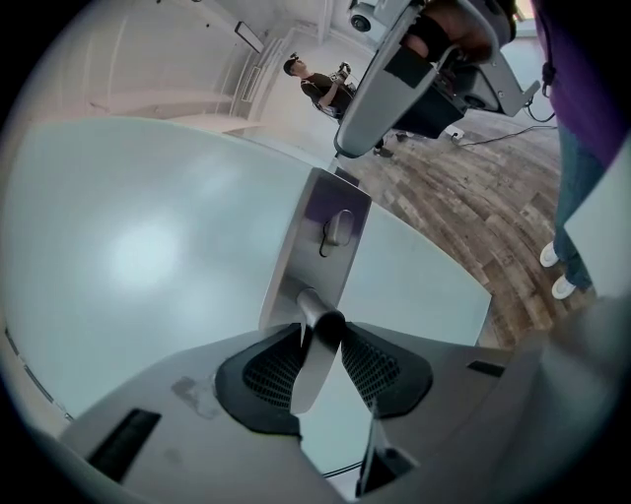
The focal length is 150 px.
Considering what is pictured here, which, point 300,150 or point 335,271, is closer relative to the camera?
point 335,271

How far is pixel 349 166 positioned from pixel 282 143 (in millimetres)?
1541

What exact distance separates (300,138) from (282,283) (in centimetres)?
446.4

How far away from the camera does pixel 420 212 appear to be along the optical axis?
1105 millimetres

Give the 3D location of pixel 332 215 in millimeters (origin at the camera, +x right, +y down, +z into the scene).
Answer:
(13, -32, 128)

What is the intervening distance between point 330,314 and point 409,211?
146.3 centimetres

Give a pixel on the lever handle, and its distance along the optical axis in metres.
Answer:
[314,366], 0.089 metres

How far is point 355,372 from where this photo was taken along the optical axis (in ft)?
0.255

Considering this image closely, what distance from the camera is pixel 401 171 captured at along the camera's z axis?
146.4cm

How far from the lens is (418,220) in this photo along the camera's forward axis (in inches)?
43.51

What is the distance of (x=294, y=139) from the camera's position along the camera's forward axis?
3.247 m

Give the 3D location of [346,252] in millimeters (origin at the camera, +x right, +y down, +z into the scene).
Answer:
(26, 1, 134)

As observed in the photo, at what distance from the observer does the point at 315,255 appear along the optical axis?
0.128 meters

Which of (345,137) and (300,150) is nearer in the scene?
(345,137)

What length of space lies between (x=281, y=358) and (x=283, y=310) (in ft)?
0.169

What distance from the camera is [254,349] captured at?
0.193ft

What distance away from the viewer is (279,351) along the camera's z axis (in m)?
0.070

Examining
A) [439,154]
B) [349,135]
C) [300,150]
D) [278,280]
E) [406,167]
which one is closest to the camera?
[349,135]
